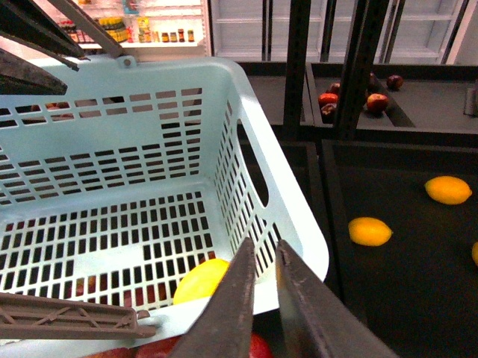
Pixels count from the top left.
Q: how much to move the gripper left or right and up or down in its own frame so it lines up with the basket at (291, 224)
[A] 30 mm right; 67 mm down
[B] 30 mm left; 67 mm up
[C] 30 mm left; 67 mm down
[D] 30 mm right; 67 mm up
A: A
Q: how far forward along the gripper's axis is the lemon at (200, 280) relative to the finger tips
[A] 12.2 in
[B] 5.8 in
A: B
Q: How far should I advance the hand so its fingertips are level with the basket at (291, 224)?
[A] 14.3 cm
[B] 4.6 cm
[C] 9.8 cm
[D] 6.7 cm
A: C
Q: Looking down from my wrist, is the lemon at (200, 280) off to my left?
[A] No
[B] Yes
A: B
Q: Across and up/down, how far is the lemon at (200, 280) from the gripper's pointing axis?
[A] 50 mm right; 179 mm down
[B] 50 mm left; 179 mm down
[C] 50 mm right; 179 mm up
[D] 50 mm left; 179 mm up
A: B
